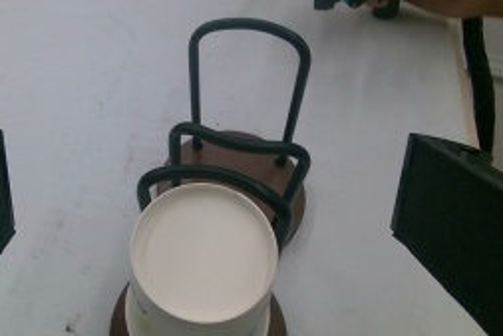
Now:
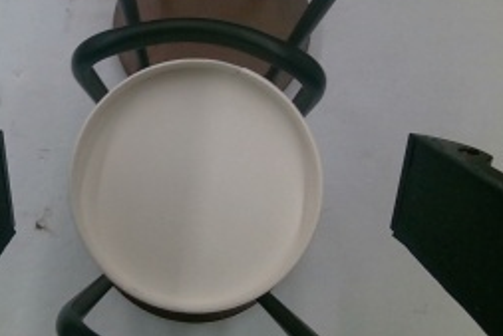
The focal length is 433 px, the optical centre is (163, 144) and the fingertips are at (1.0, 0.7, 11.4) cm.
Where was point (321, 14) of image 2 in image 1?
[299, 183]
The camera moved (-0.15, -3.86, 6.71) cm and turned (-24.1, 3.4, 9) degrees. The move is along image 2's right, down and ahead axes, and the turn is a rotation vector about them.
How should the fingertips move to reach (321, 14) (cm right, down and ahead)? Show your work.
Same point in image 1: (299, 183)
Lens distortion: small
With the camera's turn undone = (299, 183) rotated by (24.1, -3.4, -9) degrees = (268, -25)
Shift in x = 268 - 321 = -53 px
Pixels from centre = 268 - 163 = 105 px
Depth = (focal length * move right - pixels from centre * move ahead) / shift = (433 * (-0.15) - 105 * 6.71) / (-53) = (-64.95 - 704.55) / (-53) = -769.5 / (-53) = 14.5 cm
Right of the camera = (x - centre x) * depth / focal length = (321 - 163) * 14.5 / 433 = 5.3 cm
Down from the camera = (y - centre y) * depth / focal length = (14 - 144) * 14.5 / 433 = -4.4 cm
Offset = (right, down, depth) - fingertips = (5.3, -4.4, 14.5) - (1.0, 0.7, 11.4) = (4.3, -5.1, 3.1) cm
Would the fingertips close on that exact spot? no
